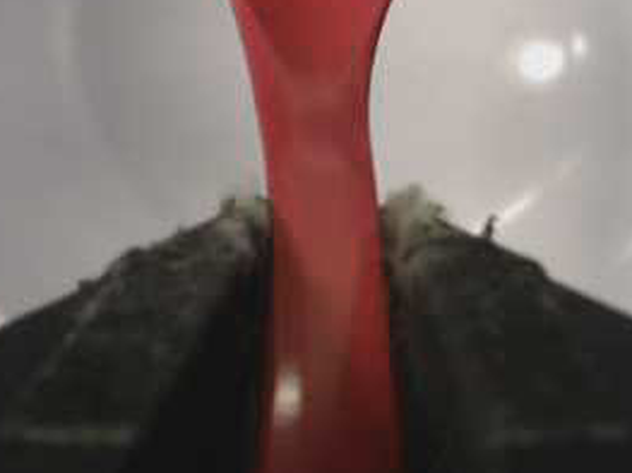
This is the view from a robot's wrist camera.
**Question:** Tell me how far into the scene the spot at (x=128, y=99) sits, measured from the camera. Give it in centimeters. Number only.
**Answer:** 29.0

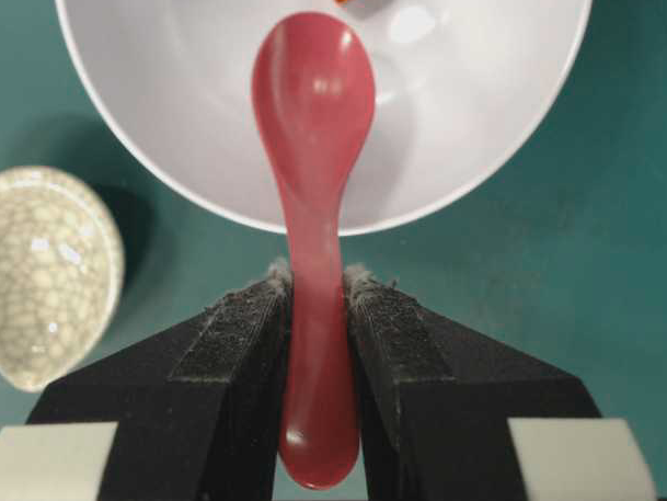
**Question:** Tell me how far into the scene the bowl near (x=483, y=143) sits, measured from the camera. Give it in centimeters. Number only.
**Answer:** 21.9

